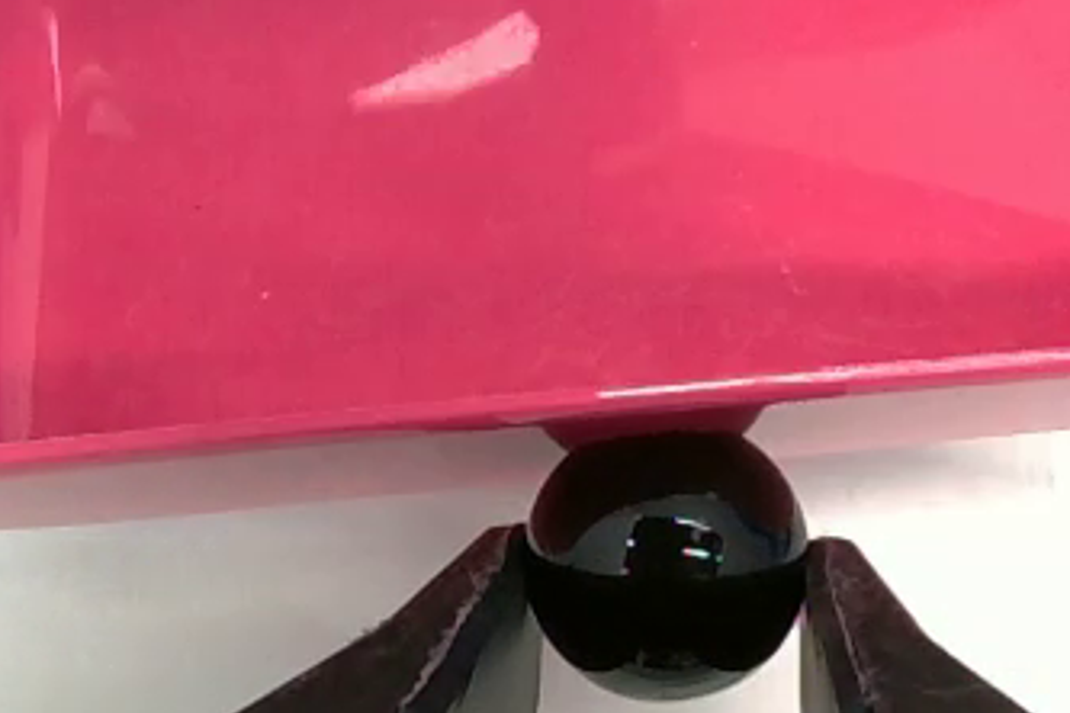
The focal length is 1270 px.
(1) Please report the distance between the lens and the black knob at (666, 537). [centimeters] Just the number.
Solution: 13.3
(2) From this photo, how wide is the black knob at (666, 537)? [centimeters] Just the number.
Solution: 3.0
